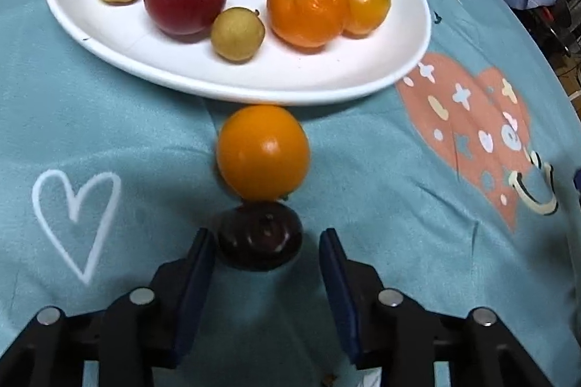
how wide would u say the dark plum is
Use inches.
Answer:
1.2 inches
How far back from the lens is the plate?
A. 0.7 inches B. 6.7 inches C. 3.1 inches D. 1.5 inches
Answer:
B.
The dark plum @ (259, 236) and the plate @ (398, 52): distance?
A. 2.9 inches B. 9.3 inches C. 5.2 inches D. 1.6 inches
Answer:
C.
